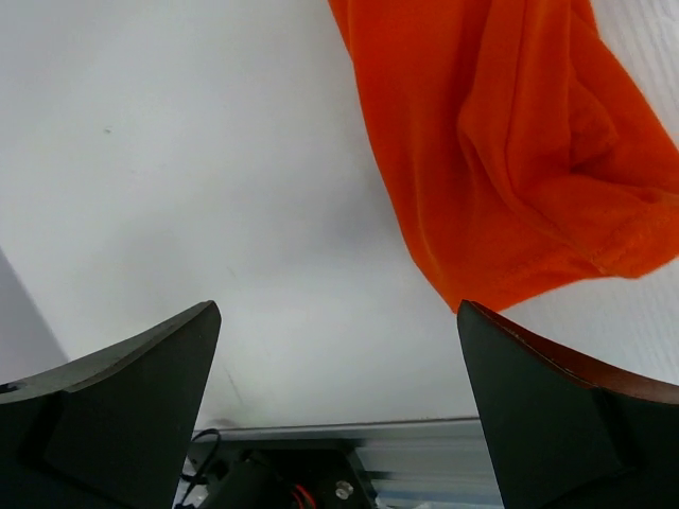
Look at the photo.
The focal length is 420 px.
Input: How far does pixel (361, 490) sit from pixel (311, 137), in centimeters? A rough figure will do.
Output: Approximately 27 cm
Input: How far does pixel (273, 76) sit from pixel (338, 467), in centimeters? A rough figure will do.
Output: Approximately 29 cm
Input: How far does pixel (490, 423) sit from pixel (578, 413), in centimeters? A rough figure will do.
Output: Approximately 5 cm
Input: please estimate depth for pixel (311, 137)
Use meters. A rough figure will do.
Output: Approximately 0.23 m
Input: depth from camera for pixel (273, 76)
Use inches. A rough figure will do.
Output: Approximately 9 in
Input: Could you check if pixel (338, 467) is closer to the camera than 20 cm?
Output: No
